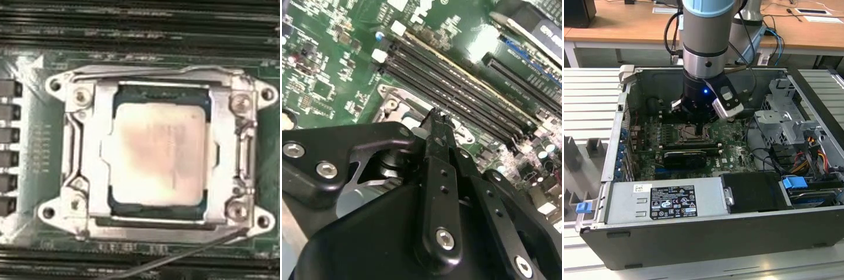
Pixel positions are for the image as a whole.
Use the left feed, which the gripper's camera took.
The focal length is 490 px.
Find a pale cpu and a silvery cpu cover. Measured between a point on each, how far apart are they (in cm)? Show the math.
Pale cpu: at (154, 156), depth ≈ 20.7 cm
Silvery cpu cover: at (85, 156), depth ≈ 20.9 cm
Difference in the image plane ≈ 2.9 cm
Depth difference = 20.9 - 20.7 = 0.2 cm
Total distance = √(difference in the image plane² + depth difference²) = √(2.9² + 0.2²) = 2.9 cm
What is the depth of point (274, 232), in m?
0.21
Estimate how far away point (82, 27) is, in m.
0.22
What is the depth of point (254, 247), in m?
0.21
